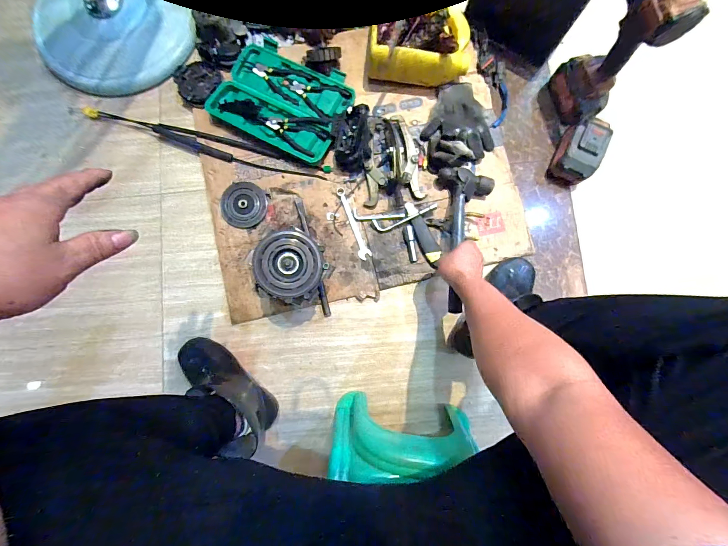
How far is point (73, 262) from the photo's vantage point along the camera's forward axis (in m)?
0.226

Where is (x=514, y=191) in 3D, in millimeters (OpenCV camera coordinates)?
(350, -190, 727)

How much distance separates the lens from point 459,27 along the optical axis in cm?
70.0

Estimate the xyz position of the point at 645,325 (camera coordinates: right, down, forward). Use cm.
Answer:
(37.1, 6.9, 41.1)

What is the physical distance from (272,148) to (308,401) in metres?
0.584

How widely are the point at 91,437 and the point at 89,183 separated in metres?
0.230

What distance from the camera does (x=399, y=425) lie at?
66.4 centimetres

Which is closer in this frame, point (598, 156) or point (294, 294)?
point (294, 294)

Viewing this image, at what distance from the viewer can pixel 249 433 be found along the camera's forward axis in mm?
555

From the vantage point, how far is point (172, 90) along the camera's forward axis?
2.624 feet

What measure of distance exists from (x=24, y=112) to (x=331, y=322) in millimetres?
1005

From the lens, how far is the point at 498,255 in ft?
2.317

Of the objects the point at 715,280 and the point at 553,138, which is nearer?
the point at 553,138

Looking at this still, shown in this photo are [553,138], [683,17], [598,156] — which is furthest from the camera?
[553,138]

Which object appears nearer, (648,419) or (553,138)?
(648,419)

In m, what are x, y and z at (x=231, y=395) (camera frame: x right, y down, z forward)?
(-0.239, 0.222, 0.564)

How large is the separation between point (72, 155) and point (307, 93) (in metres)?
0.616

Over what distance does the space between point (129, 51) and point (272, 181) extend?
524 millimetres

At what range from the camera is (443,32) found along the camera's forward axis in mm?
632

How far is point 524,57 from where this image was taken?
0.772 m

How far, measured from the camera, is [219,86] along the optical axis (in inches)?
29.56

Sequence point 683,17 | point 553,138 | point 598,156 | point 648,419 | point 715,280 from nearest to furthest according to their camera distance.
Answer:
point 648,419
point 683,17
point 598,156
point 553,138
point 715,280

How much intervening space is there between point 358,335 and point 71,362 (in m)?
0.659
